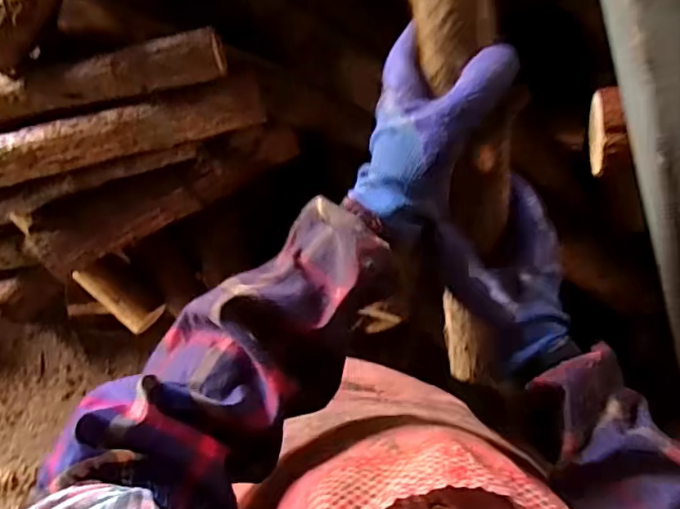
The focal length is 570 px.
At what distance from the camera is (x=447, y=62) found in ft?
1.253

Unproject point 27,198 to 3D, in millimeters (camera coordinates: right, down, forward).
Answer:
(-544, -95, 986)

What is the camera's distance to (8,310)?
1429mm

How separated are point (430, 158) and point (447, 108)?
0.032 m

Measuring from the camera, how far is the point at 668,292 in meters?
0.476

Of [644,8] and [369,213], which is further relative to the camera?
[644,8]

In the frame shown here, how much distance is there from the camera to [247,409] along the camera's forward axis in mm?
323

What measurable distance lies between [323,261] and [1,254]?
47.19 inches

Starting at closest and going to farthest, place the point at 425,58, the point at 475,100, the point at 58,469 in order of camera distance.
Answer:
the point at 58,469 → the point at 475,100 → the point at 425,58

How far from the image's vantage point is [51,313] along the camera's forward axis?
4.792 ft

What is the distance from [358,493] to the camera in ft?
0.879

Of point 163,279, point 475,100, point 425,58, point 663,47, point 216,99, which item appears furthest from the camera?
point 163,279

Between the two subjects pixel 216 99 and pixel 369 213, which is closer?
pixel 369 213

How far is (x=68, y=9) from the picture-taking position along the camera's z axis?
88.5 centimetres

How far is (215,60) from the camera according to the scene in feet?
2.878

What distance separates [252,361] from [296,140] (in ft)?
2.610

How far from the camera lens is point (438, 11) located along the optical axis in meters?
0.376

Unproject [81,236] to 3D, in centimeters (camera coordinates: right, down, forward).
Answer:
(-48.3, -3.2, 105.7)

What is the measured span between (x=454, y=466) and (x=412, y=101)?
0.234m

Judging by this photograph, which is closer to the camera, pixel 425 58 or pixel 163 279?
pixel 425 58

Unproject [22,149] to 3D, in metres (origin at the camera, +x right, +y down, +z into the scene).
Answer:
(-0.508, -0.166, 0.910)

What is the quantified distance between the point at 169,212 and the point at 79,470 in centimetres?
78.7

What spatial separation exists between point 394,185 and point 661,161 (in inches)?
9.14
